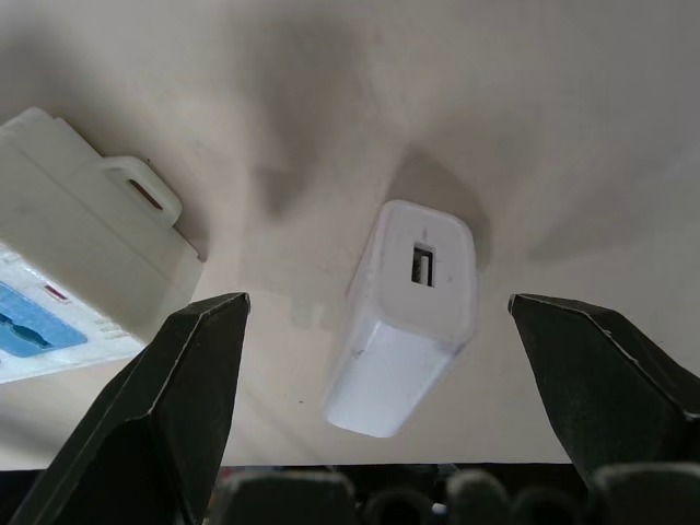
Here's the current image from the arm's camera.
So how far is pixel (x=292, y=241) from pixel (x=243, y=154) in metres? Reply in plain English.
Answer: In the real scene, pixel (x=292, y=241) and pixel (x=243, y=154) are separated by 0.029 metres, point to point.
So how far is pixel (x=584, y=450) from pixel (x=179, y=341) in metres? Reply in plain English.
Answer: In the real scene, pixel (x=584, y=450) and pixel (x=179, y=341) are separated by 0.072 metres, point to point.
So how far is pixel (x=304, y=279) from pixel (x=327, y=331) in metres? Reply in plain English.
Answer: In the real scene, pixel (x=304, y=279) and pixel (x=327, y=331) are separated by 0.026 metres, point to point.
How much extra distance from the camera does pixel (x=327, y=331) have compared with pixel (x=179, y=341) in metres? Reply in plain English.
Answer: Seen from the camera, pixel (x=327, y=331) lies further off than pixel (x=179, y=341) by about 0.084 metres.
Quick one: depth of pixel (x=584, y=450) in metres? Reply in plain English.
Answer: Pixel (x=584, y=450) has a depth from the camera of 0.076 metres.
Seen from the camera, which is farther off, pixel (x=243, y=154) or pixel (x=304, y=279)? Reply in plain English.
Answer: Looking at pixel (x=243, y=154) and pixel (x=304, y=279), the one further back is pixel (x=304, y=279).
